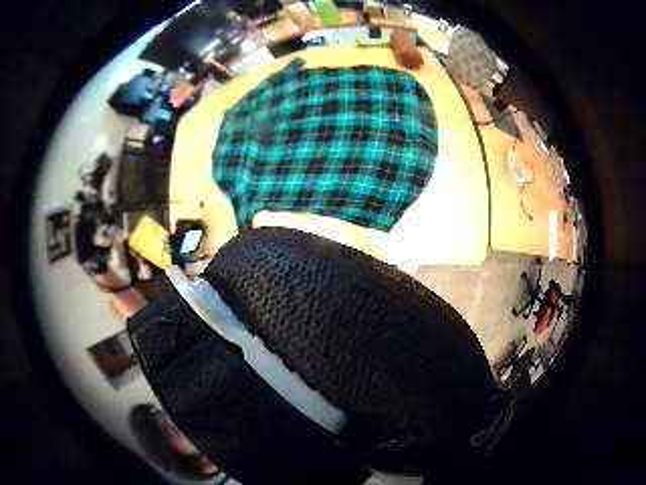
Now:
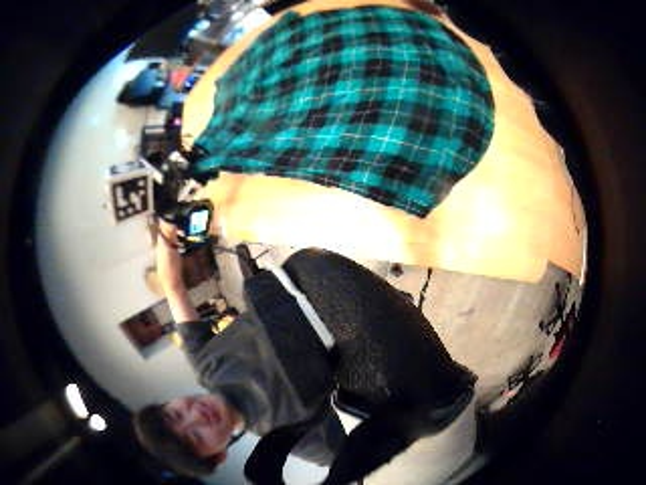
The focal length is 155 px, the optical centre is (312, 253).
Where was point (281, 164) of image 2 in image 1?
[294, 202]
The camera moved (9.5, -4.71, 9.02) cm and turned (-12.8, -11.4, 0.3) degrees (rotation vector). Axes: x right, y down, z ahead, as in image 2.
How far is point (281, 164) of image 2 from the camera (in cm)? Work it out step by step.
In image 1: (294, 202)
Lens distortion: too large to triangulate
Estimated depth ≈ 25.6 cm
